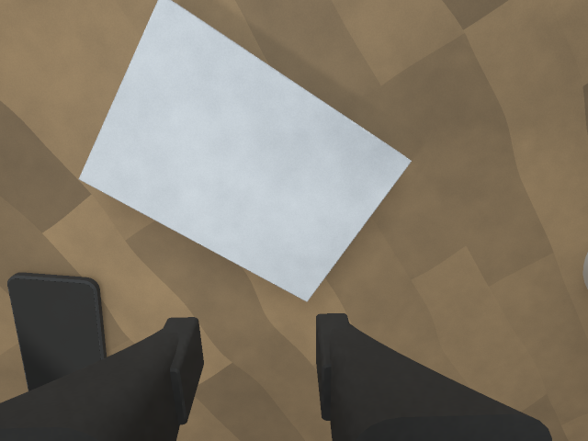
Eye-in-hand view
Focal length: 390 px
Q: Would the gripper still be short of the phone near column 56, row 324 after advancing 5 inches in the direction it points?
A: Yes.
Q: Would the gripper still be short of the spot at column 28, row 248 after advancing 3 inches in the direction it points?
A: Yes.
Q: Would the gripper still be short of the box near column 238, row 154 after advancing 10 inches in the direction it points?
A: No.
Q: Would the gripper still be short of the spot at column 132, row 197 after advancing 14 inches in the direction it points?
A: No.
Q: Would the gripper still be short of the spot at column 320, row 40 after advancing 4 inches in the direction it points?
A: Yes.
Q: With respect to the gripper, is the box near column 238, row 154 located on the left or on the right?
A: Left.
